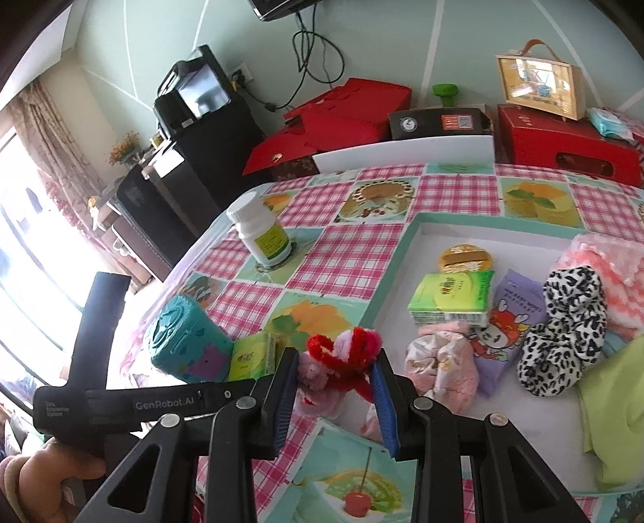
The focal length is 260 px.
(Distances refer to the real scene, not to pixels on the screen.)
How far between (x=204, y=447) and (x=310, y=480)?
14.1 centimetres

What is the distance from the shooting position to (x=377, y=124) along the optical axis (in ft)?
1.511

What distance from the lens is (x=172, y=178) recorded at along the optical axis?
89.5 cm

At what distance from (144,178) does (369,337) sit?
85.3 cm

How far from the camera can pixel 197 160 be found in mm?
708

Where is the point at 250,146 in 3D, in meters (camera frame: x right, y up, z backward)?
(-0.257, 0.416, -0.835)

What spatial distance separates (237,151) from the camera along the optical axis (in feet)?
2.633

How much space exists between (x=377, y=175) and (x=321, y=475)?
1.438 feet

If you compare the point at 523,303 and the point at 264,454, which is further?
the point at 523,303

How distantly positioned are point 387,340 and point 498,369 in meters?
0.097

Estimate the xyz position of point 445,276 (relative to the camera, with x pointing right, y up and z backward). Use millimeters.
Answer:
(102, -11, -194)

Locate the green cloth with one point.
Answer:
(616, 415)

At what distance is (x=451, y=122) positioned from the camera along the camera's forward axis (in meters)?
0.384

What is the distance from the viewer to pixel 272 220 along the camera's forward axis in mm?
343

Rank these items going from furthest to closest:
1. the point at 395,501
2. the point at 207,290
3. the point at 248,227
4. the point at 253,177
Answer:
the point at 253,177 → the point at 207,290 → the point at 248,227 → the point at 395,501

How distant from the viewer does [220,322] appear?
0.334m

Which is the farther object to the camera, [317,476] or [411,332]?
[411,332]

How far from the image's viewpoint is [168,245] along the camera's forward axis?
75.1 centimetres
